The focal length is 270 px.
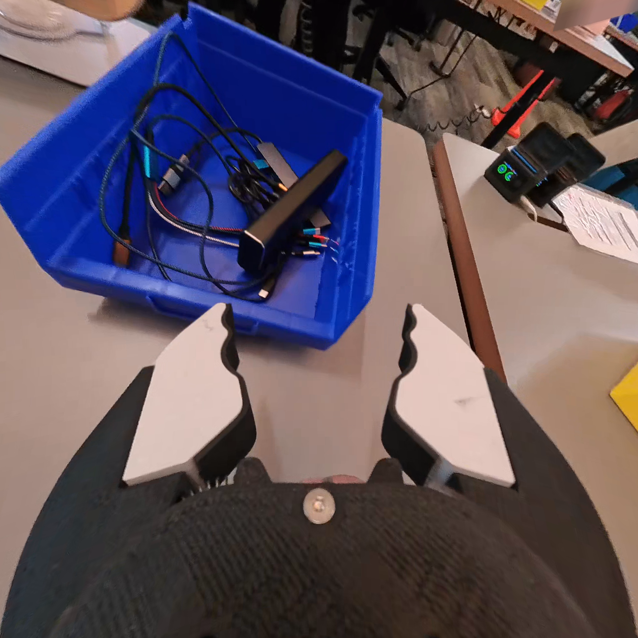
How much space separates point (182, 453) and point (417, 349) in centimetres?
7.7

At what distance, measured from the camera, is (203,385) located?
0.080 meters

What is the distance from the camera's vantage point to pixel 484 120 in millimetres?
2477

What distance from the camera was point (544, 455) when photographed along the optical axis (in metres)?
0.062

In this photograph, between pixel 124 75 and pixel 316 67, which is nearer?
pixel 124 75

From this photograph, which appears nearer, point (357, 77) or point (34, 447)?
point (34, 447)

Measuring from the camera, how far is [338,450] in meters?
0.228

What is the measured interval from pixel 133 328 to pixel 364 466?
0.225 metres

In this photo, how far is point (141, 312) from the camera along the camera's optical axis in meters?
0.227

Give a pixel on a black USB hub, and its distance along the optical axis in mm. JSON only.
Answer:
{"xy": [293, 210], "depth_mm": 242}

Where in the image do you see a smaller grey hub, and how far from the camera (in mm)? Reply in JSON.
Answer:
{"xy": [276, 162], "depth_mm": 330}

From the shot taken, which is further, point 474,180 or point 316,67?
point 474,180

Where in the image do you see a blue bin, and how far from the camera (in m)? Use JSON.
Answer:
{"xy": [82, 145], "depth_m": 0.177}

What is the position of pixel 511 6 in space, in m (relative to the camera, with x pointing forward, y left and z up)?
(1.070, -0.771, 1.250)

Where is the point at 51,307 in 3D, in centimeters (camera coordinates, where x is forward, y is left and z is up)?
(20.8, 20.8, 0.9)

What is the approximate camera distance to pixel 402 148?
1.541 ft

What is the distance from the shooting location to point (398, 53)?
252.1 centimetres

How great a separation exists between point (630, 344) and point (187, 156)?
0.655 meters

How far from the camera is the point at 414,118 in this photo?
2.064m

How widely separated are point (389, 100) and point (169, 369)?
2.642m
